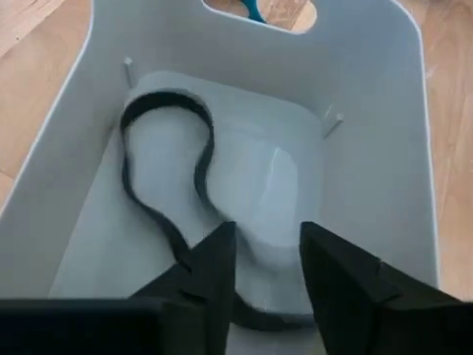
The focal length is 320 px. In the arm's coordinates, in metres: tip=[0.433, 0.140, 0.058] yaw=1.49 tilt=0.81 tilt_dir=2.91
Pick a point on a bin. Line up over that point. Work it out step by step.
Bin: at (311, 95)
Going straight down, the gripper lands at: (237, 266)
Gap right in the picture ≈ 0.041 m
Gap up in the picture ≈ 0.099 m
Picture right, in the arm's axes = (cos(yaw), sin(yaw)) = (cos(1.49), sin(1.49)) = (0.081, 0.997)
Picture up, in the arm's axes = (-sin(yaw), cos(yaw)) = (-0.997, 0.081)
Move = gap right × picture right + gap up × picture up = 0.041 × (0.081, 0.997) + 0.099 × (-0.997, 0.081) = (-0.095, 0.049) m
New position = tip + move = (0.433, 0.140) + (-0.095, 0.049) = (0.338, 0.189) m
Distance to move = √((-0.095)² + 0.049²) = 0.107 m
Lined up before moving (within 0.02 m)? 0.107 ≥ 0.02, so no
